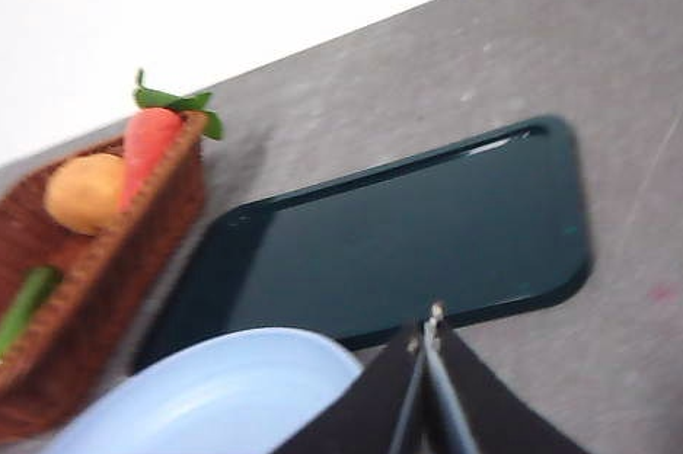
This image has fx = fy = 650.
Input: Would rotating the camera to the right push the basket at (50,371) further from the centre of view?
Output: yes
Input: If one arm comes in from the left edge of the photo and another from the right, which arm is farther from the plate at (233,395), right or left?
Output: right
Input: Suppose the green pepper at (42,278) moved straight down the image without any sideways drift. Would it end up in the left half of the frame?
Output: yes
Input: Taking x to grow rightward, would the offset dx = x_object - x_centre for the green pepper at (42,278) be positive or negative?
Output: negative
